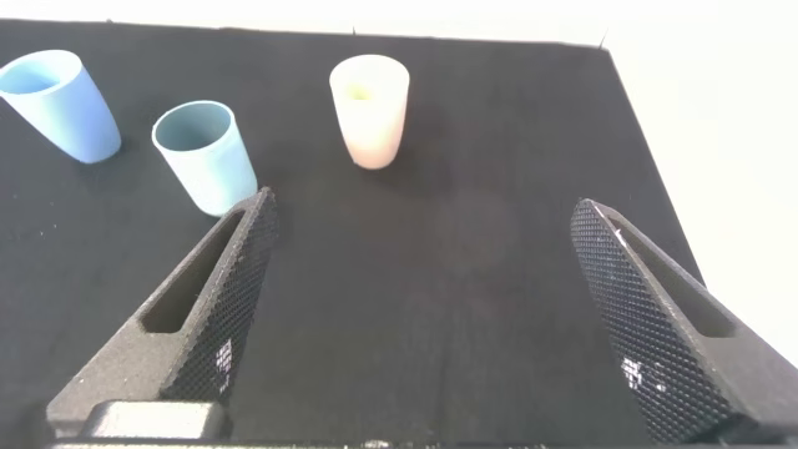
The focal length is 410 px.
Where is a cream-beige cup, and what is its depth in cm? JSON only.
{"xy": [372, 106], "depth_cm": 38.8}
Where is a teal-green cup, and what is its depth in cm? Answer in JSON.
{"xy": [205, 152], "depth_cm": 35.1}
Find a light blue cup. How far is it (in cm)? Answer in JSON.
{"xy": [62, 102], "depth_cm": 40.6}
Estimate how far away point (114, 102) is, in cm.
55.1
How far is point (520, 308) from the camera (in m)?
0.372
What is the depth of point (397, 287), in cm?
38.4
